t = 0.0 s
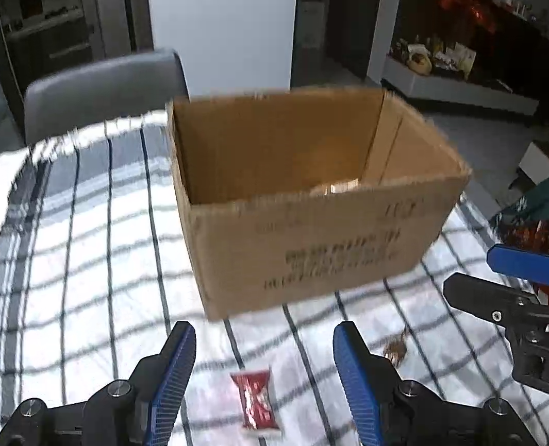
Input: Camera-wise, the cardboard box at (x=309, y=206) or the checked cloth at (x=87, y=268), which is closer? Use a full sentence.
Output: Of the cardboard box at (x=309, y=206) and the checked cloth at (x=87, y=268), the camera is closer to the cardboard box.
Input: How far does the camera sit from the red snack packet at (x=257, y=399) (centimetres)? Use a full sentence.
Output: The camera sees the red snack packet at (x=257, y=399) at a depth of 22.1 cm.
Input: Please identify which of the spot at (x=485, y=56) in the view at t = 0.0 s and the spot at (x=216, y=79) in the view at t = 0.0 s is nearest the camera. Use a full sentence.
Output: Between the spot at (x=216, y=79) in the view at t = 0.0 s and the spot at (x=485, y=56) in the view at t = 0.0 s, the nearer to the camera turns out to be the spot at (x=216, y=79) in the view at t = 0.0 s.
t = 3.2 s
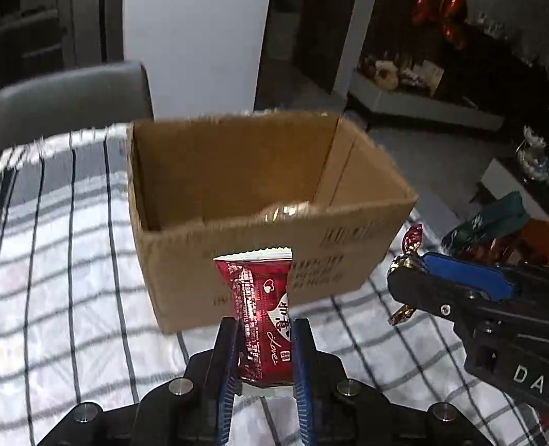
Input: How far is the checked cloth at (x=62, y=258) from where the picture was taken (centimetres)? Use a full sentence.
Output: From where the picture was taken, the checked cloth at (x=62, y=258) is about 32.4 cm away.
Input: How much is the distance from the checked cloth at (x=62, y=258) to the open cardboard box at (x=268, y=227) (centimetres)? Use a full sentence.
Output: The open cardboard box at (x=268, y=227) lies at a distance from the checked cloth at (x=62, y=258) of about 28.2 cm.
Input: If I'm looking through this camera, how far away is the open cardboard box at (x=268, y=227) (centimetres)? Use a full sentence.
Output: Relative to the camera, the open cardboard box at (x=268, y=227) sits at a depth of 21.0 cm.
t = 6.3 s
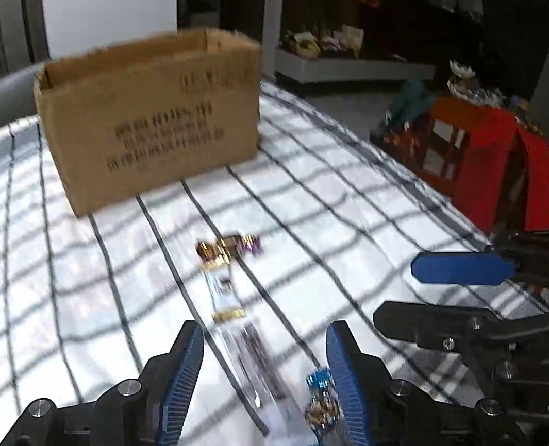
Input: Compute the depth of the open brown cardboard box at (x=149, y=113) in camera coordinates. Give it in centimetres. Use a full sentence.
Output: Judging by eye, the open brown cardboard box at (x=149, y=113) is 27.7 cm from the camera.
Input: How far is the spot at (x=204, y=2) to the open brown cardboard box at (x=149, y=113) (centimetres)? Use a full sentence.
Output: The distance of the spot at (x=204, y=2) from the open brown cardboard box at (x=149, y=113) is about 356.9 cm.
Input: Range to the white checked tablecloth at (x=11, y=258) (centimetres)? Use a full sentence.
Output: The camera's distance to the white checked tablecloth at (x=11, y=258) comes out to 25.2 cm.
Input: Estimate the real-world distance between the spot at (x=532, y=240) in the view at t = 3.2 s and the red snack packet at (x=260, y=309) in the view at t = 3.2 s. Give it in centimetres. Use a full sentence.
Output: The red snack packet at (x=260, y=309) in the view at t = 3.2 s lies at a distance from the spot at (x=532, y=240) in the view at t = 3.2 s of about 63.8 cm.
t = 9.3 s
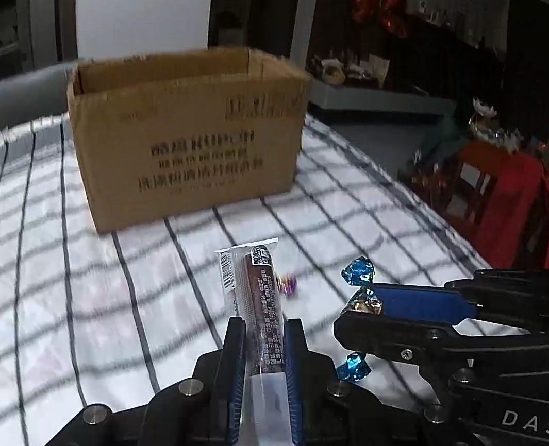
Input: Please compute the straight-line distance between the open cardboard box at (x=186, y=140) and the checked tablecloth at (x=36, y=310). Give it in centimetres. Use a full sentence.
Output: Between the open cardboard box at (x=186, y=140) and the checked tablecloth at (x=36, y=310), the distance is 20.8 cm.
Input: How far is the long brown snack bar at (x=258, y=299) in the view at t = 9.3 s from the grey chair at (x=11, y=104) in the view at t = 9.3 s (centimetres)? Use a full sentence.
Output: The long brown snack bar at (x=258, y=299) in the view at t = 9.3 s and the grey chair at (x=11, y=104) in the view at t = 9.3 s sit about 76.0 cm from each other.
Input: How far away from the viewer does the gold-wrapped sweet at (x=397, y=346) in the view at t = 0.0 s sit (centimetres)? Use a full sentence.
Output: Seen from the camera, the gold-wrapped sweet at (x=397, y=346) in the view at t = 0.0 s lies at a depth of 26.1 cm.
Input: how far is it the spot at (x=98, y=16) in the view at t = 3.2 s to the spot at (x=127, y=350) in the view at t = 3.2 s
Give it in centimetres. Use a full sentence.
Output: The actual distance between the spot at (x=98, y=16) in the view at t = 3.2 s and the spot at (x=127, y=350) in the view at t = 3.2 s is close to 130.8 cm.
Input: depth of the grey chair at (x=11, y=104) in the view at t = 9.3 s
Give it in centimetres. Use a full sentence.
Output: The grey chair at (x=11, y=104) in the view at t = 9.3 s sits 49.7 cm from the camera.
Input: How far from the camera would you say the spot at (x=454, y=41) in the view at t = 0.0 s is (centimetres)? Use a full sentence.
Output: The spot at (x=454, y=41) in the view at t = 0.0 s is at a depth of 200.5 cm.
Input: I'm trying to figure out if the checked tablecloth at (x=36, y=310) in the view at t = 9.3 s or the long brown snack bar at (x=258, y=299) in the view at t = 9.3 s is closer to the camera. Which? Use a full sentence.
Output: Between the long brown snack bar at (x=258, y=299) in the view at t = 9.3 s and the checked tablecloth at (x=36, y=310) in the view at t = 9.3 s, the nearer to the camera turns out to be the long brown snack bar.
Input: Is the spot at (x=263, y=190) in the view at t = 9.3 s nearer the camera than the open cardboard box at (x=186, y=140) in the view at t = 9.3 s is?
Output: No.
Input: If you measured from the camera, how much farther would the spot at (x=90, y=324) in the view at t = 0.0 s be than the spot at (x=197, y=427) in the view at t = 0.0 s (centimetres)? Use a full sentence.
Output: The range offset of the spot at (x=90, y=324) in the view at t = 0.0 s beyond the spot at (x=197, y=427) in the view at t = 0.0 s is 5.4 cm.
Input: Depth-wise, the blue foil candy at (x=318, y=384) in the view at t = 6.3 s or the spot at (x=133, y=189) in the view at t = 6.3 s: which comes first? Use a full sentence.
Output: Between the spot at (x=133, y=189) in the view at t = 6.3 s and the blue foil candy at (x=318, y=384) in the view at t = 6.3 s, the nearer to the camera turns out to be the blue foil candy at (x=318, y=384) in the view at t = 6.3 s.
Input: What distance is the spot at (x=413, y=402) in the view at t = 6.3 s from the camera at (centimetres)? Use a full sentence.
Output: From the lens, the spot at (x=413, y=402) in the view at t = 6.3 s is about 6.7 cm away.
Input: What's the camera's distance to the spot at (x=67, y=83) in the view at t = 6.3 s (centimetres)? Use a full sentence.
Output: The camera is separated from the spot at (x=67, y=83) in the view at t = 6.3 s by 31.0 cm.
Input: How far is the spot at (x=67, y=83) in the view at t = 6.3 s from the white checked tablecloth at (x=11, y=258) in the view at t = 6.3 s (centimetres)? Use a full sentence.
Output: The vector from the spot at (x=67, y=83) in the view at t = 6.3 s to the white checked tablecloth at (x=11, y=258) in the view at t = 6.3 s has a length of 22.3 cm.
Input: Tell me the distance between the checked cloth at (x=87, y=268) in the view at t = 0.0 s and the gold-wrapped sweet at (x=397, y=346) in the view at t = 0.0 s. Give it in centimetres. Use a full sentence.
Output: From the checked cloth at (x=87, y=268) in the view at t = 0.0 s to the gold-wrapped sweet at (x=397, y=346) in the view at t = 0.0 s it is 33.7 cm.
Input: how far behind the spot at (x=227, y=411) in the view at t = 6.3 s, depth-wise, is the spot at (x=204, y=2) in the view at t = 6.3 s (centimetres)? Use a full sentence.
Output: With the spot at (x=227, y=411) in the view at t = 6.3 s set to zero depth, the spot at (x=204, y=2) in the view at t = 6.3 s sits at 268.0 cm.
